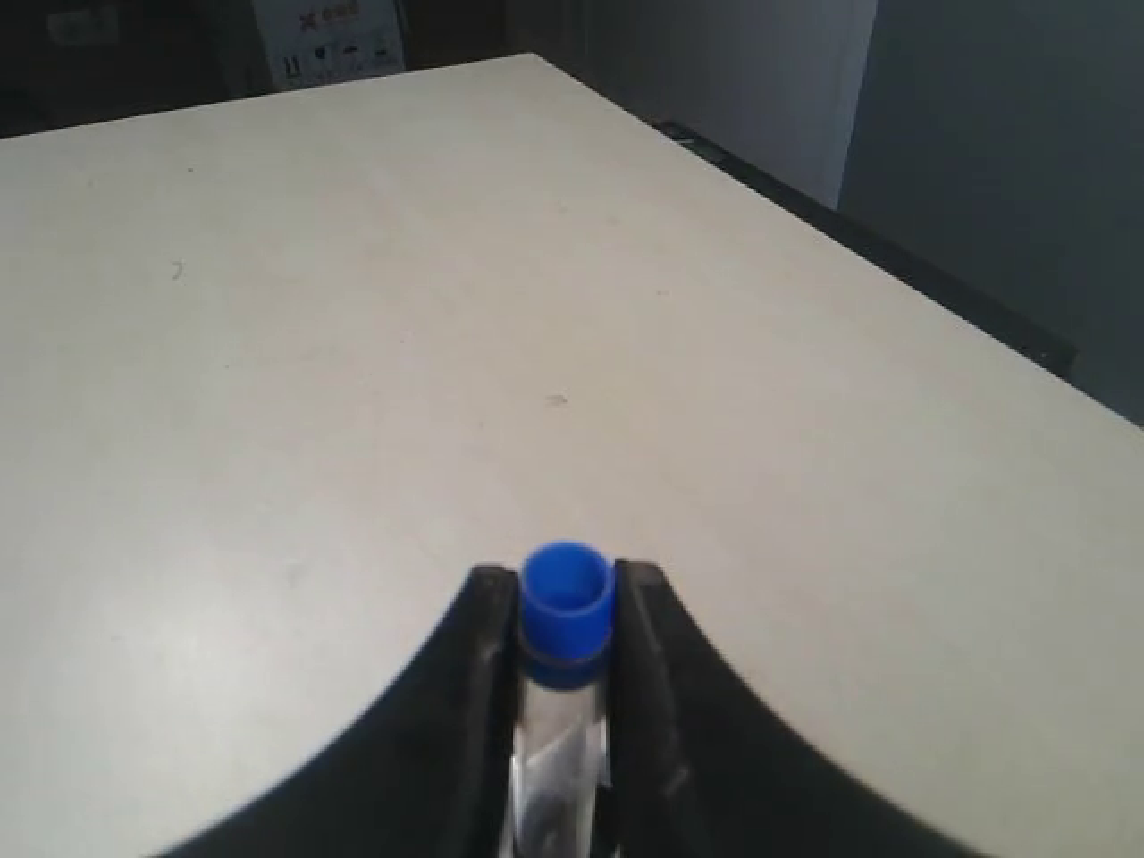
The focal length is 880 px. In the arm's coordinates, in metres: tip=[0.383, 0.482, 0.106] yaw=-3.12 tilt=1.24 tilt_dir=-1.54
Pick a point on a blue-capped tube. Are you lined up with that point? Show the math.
Blue-capped tube: at (567, 615)
Where the gripper would land, going straight down: (566, 626)
Error right in the image ≈ 0.000 m
Error up in the image ≈ -0.008 m
Image right, in the arm's axes = (cos(yaw), sin(yaw)) = (cos(-3.12), sin(-3.12)) = (-1.000, -0.022)
Image up, in the arm's axes = (-sin(yaw), cos(yaw)) = (0.022, -1.000)
Move = error right × image right + error up × image up = 0.000 × (-1.000, -0.022) + (-0.008) × (0.022, -1.000) = (0.000, 0.008) m
Goal = tip + move = (0.383, 0.482) + (0.000, 0.008) = (0.383, 0.490) m
Length of the move = √(0.000² + 0.008²) = 0.008 m
Lined up (within 0.02 m)? 0.008 < 0.02, so yes
